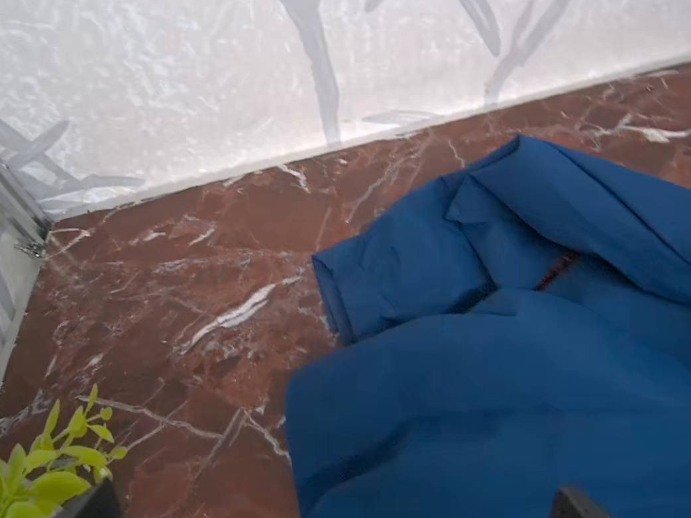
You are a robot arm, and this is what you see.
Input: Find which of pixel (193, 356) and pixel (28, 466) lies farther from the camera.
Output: Pixel (193, 356).
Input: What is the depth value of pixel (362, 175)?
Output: About 0.495 m.
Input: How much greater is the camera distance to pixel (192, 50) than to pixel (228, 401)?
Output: About 0.104 m.
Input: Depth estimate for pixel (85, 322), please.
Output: About 0.421 m.
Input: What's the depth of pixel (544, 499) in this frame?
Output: About 0.238 m.
